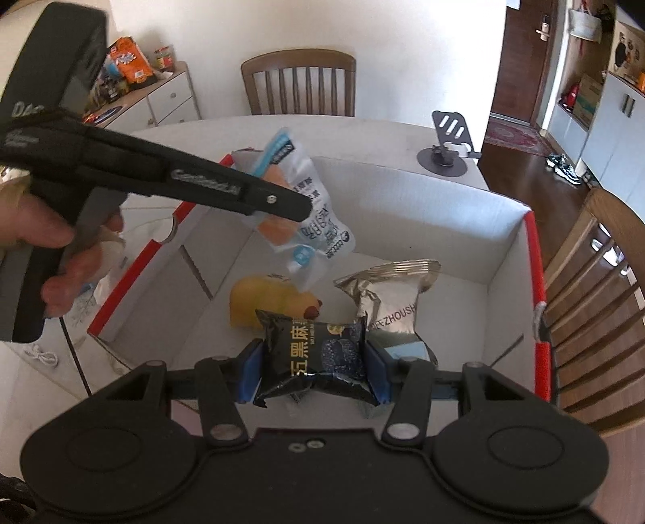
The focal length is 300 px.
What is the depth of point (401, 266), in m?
0.248
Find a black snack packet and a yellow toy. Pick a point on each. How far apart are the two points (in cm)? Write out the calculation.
Black snack packet: at (319, 359), depth ≈ 12.6 cm
Yellow toy: at (262, 300), depth ≈ 24.0 cm
Difference across the image ≈ 4.8 cm
Depth difference = 24.0 - 12.6 = 11.4 cm
Distance = sqrt(difference across the image^2 + depth difference^2) = sqrt(4.8^2 + 11.4^2) = 12.4 cm
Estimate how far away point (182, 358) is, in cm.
25.5
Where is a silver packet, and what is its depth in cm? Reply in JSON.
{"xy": [387, 294], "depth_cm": 23.1}
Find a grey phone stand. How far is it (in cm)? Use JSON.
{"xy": [451, 138], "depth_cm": 36.4}
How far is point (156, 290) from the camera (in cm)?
21.1
